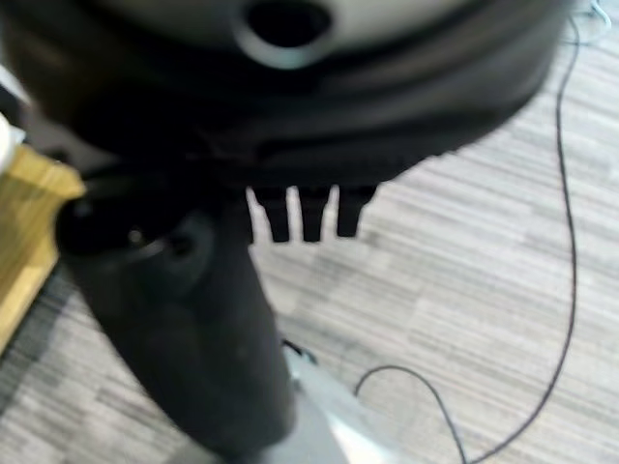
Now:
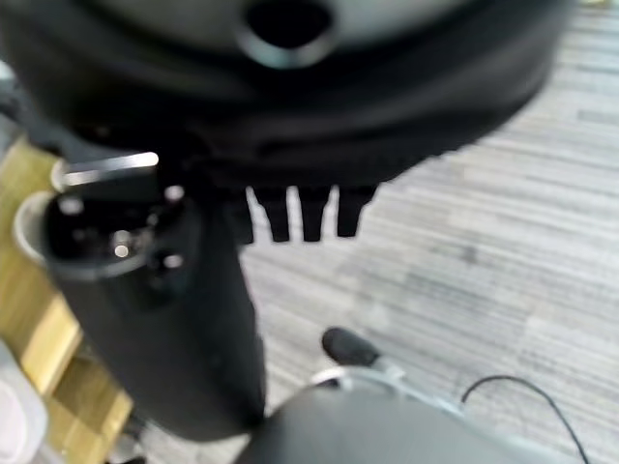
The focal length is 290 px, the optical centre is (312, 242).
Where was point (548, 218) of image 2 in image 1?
[440, 209]
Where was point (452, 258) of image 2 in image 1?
[356, 242]
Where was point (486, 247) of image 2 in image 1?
[387, 233]
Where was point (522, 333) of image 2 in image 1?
[412, 314]
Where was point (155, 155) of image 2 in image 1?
moved
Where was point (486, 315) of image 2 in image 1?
[383, 297]
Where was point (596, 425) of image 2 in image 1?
[470, 397]
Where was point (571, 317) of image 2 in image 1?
[453, 298]
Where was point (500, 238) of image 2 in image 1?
[399, 224]
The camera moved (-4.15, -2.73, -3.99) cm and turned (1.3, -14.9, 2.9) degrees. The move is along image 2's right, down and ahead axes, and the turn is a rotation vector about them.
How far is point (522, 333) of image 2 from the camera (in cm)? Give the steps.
Same point in image 1: (412, 314)
Lens distortion: small
Corrected for the turn = (412, 314) rotated by (-1.3, 14.9, -2.9) degrees = (513, 324)
Shift in x = 513 - 522 = -9 px, too small to triangulate
Estimated depth ~ 49.8 cm
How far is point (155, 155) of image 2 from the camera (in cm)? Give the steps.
Same point in image 1: it moved, so can't triangulate
Estimated depth ~ 6.0 cm
